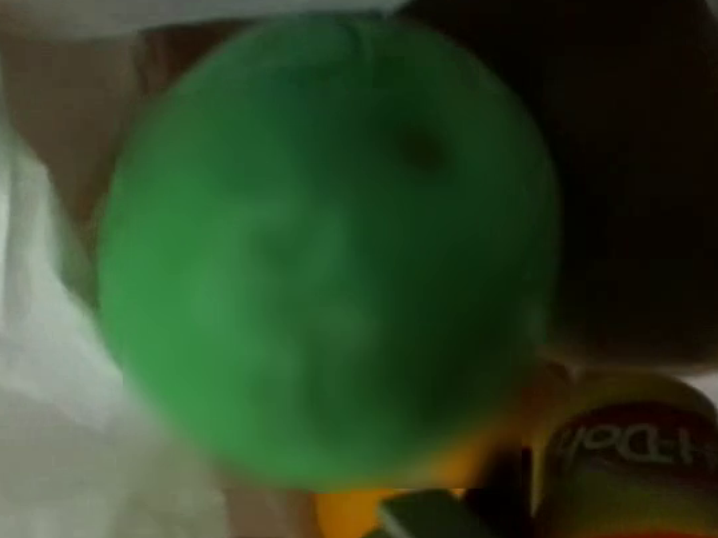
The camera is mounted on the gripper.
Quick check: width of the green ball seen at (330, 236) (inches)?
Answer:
3.0
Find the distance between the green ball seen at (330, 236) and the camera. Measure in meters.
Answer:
0.146
